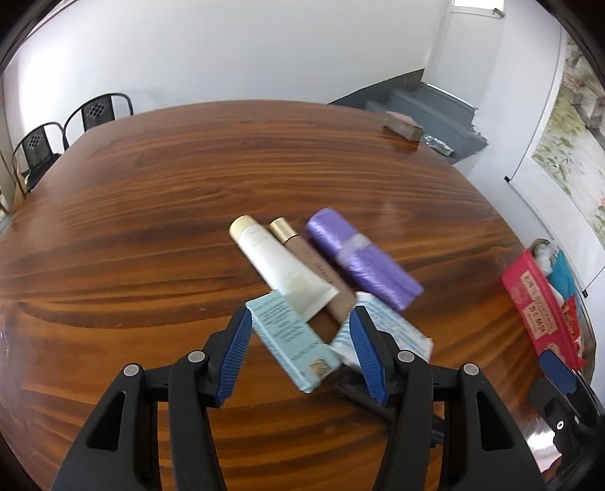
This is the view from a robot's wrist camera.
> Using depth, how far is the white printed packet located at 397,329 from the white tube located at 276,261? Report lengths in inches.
Approximately 3.9in
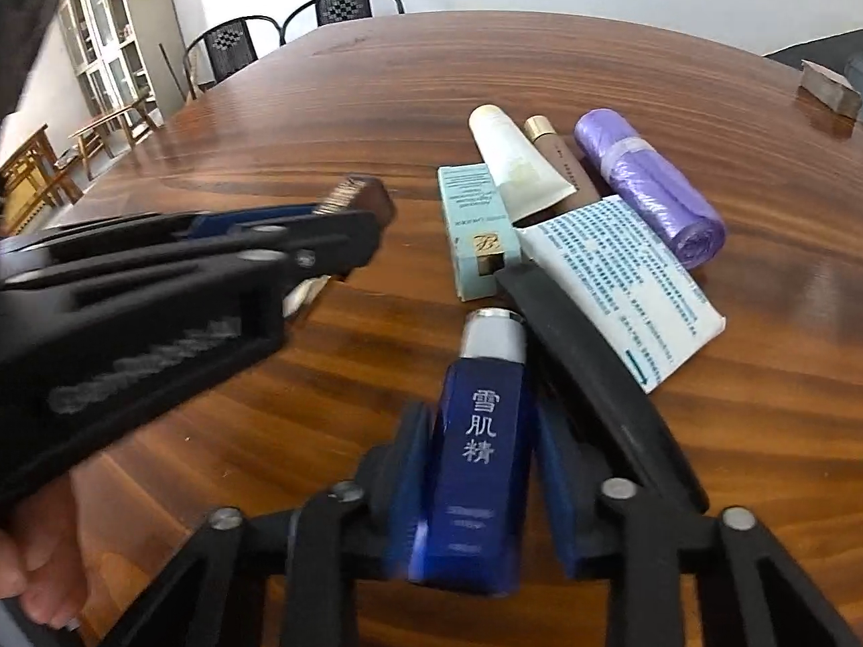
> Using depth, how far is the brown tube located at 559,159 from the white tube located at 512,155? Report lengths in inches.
Approximately 1.0in
